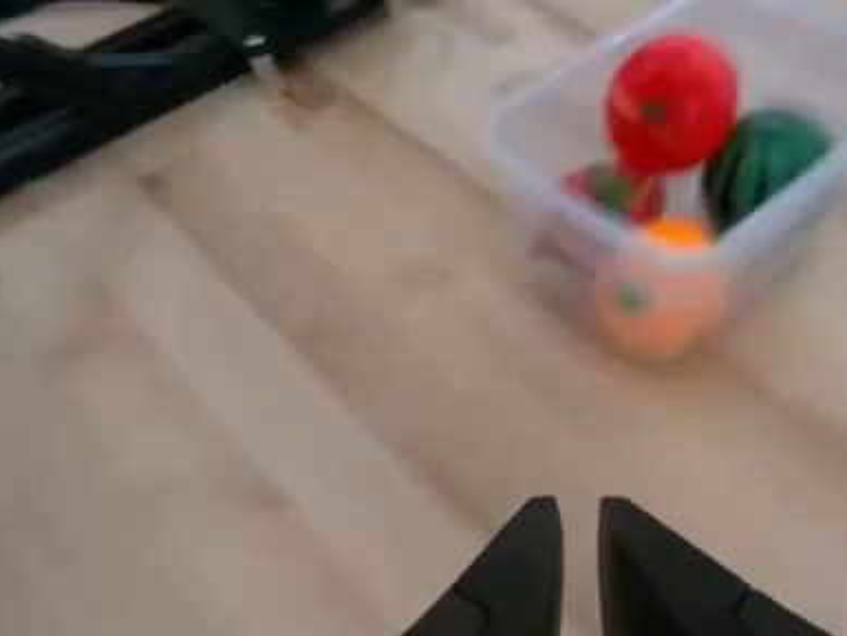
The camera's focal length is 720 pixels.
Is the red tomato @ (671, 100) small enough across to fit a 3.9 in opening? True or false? True
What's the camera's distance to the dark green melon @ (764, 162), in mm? 308 mm
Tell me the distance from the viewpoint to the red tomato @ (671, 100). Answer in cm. 30.0 cm
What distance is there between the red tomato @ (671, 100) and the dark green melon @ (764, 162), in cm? 4.9 cm
